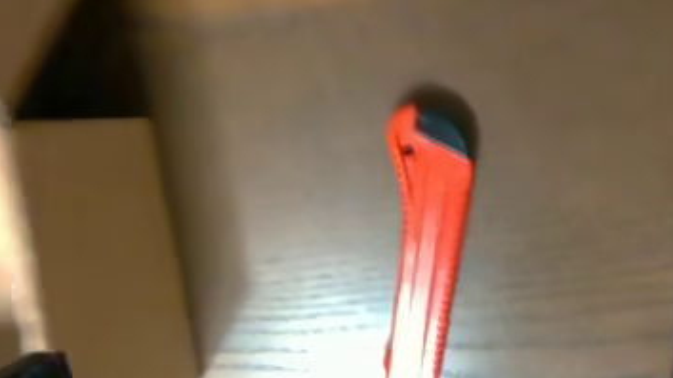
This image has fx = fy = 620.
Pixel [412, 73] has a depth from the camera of 0.265 m.
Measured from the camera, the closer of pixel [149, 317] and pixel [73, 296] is pixel [73, 296].
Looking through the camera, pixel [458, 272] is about 0.273 m away.
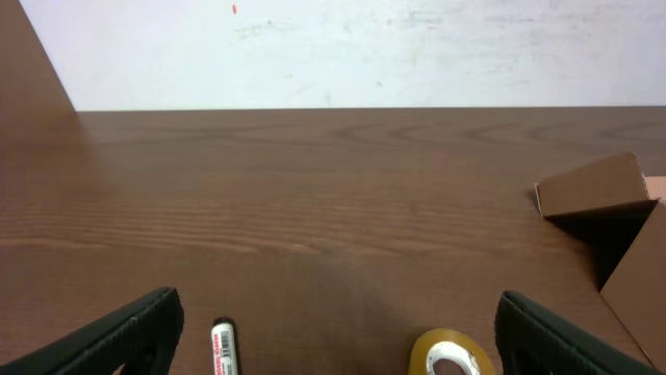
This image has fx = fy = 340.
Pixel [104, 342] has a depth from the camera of 0.066 m.
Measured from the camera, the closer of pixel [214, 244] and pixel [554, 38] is pixel [214, 244].
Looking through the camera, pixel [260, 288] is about 0.300 m away.
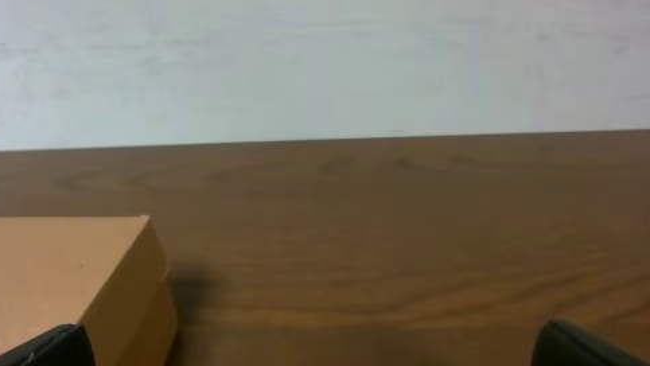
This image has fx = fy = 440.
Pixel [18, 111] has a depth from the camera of 0.584 m.
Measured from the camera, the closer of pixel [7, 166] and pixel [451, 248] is pixel [451, 248].
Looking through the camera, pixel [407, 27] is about 0.548 m away.
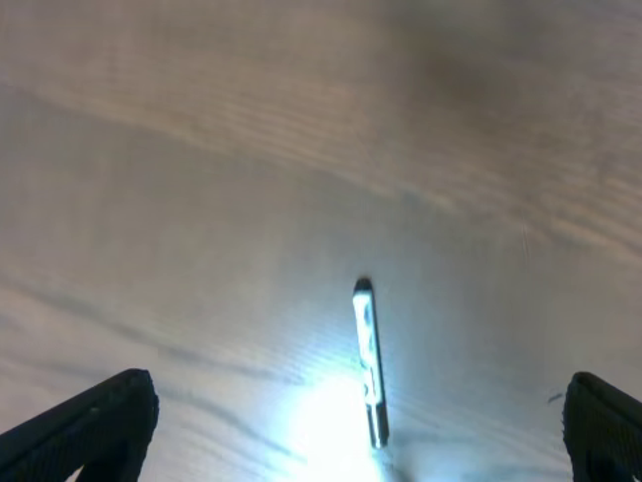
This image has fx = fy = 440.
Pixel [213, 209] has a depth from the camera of 0.415 m.
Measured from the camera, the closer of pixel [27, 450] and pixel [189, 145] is pixel [27, 450].
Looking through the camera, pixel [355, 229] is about 0.385 m away.
